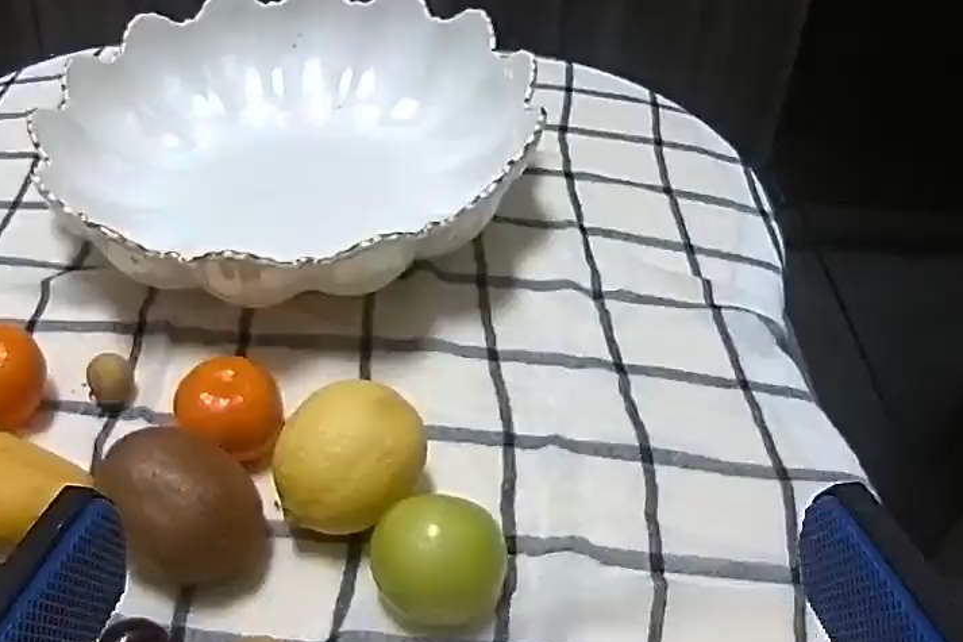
> Suppose the image were accidentally flipped horizontally. Would the brown kiwi then show up to the left or right of the green fruit at <436, 554>?
right
> If the robot turns its camera a little to the right, does the brown kiwi move toward the middle of the view?
no
> Which side of the frame, right or left, is free of the white scalloped bowl at <257, 152>?
right
> Would panning the wrist camera slightly right bring the white scalloped bowl at <257, 152> nearer the image centre?
no
